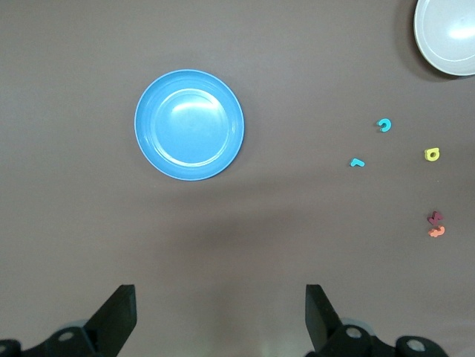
The sideways correction needed to align the end effector with the blue plate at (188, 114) is eight centimetres to the left.
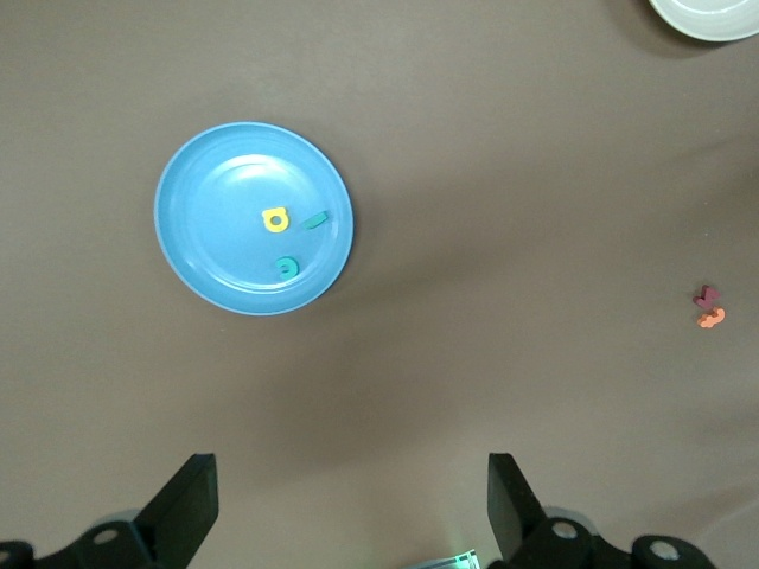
The sideways correction needed to align the end effector with the blue plate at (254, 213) is twelve centimetres to the left.
